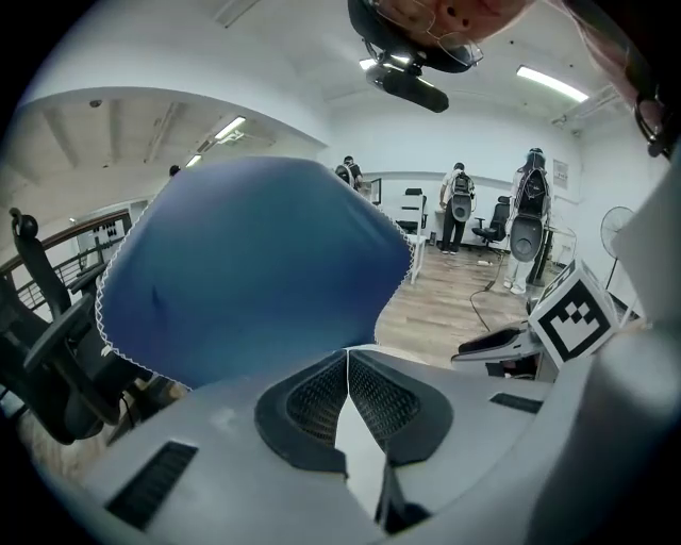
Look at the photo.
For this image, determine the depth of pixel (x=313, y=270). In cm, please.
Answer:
approx. 23.5 centimeters
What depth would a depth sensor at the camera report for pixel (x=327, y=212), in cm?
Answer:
approx. 23.8 centimeters
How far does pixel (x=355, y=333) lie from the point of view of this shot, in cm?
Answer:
approx. 30.7 centimeters
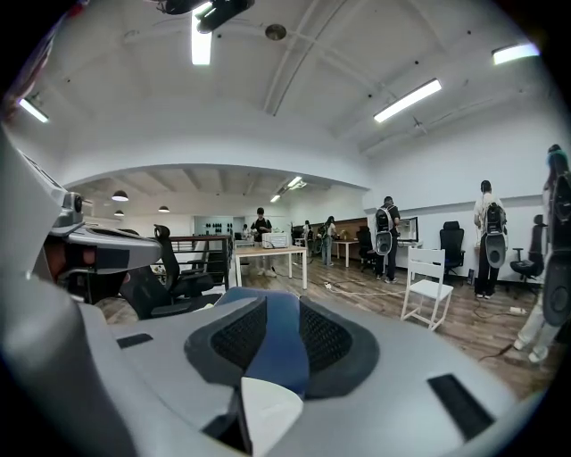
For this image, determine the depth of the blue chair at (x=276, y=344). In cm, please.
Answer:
approx. 34.4 centimeters
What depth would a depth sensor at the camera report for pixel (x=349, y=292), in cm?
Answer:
approx. 194.9 centimeters
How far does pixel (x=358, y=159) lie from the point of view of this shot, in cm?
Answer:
approx. 292.4 centimeters
